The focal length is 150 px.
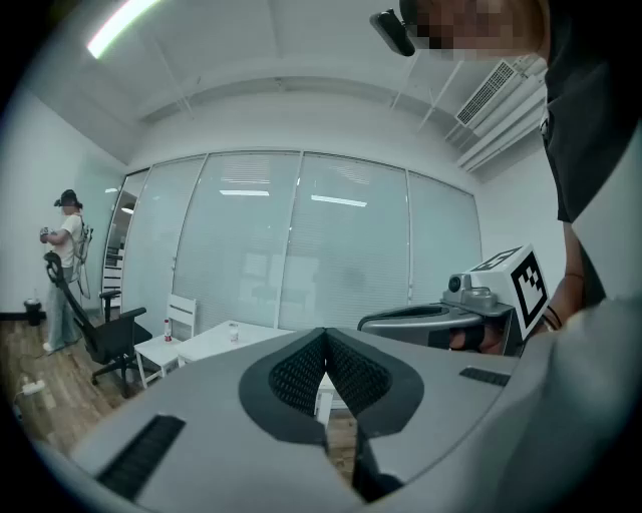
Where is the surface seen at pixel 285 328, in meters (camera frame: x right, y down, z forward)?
(-0.278, 0.564, 1.089)

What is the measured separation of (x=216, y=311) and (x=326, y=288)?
3.088ft

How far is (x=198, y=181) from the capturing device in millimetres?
1216

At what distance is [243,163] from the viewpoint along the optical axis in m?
1.264

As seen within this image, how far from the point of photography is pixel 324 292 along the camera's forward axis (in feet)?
3.729

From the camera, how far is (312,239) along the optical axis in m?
1.186

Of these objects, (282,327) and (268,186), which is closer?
(282,327)

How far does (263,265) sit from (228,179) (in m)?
0.922

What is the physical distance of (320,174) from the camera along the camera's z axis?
126.6cm

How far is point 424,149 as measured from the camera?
1.361 meters

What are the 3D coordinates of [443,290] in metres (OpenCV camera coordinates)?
(1.120, 0.318, 1.147)

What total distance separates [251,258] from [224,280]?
30.1cm

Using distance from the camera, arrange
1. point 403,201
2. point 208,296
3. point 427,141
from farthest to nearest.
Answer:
point 427,141 → point 403,201 → point 208,296

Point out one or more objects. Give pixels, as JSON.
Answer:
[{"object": "black chair", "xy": [105, 336]}, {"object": "glass wall", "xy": [301, 249]}]

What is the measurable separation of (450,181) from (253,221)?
2130 millimetres

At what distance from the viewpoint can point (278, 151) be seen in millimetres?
1282

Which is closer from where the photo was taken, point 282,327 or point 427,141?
point 282,327

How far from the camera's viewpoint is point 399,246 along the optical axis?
1195mm
